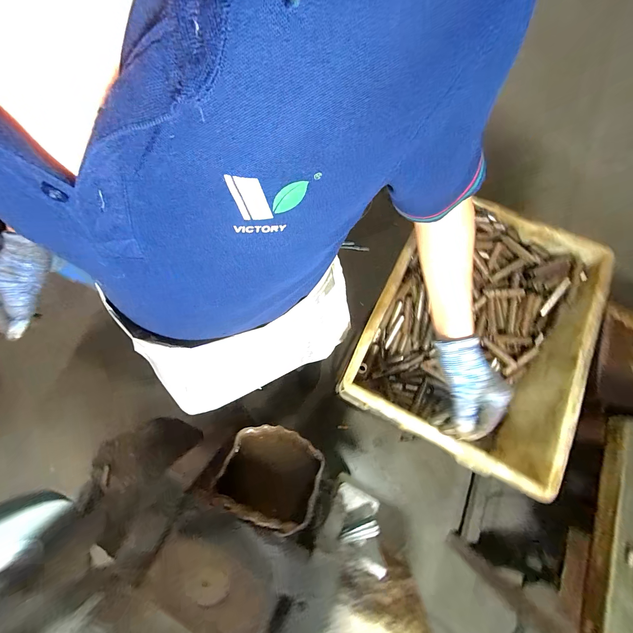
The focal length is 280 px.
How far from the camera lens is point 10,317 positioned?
1.169 feet

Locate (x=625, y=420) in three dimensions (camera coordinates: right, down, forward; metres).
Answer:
(0.737, 0.248, 0.674)

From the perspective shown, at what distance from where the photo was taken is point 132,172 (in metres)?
0.14

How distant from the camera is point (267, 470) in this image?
0.82 m

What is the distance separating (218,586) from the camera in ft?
1.27

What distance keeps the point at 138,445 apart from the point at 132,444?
0.045 ft

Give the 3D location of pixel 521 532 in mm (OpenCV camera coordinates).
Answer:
(759, 802, 1047)

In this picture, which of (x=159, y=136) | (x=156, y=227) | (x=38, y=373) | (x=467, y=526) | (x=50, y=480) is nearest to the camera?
(x=159, y=136)

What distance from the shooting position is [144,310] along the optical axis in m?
0.27

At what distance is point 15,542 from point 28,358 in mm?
1687

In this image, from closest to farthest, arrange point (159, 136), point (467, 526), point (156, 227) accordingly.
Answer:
point (159, 136) < point (156, 227) < point (467, 526)

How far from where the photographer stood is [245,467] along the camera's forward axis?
0.81 metres

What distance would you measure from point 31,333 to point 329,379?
166.2 centimetres

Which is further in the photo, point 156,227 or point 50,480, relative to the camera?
point 50,480

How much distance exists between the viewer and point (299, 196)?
173mm

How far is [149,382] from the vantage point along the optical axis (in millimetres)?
1197

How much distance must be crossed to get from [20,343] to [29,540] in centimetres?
172.8

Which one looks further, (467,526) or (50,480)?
(50,480)

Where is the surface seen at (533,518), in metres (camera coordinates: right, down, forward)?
(0.789, 0.733, 1.025)

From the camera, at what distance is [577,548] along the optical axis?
23.82 inches

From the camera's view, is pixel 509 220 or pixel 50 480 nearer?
pixel 509 220

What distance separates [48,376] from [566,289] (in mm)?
2146

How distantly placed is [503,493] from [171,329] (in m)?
1.30
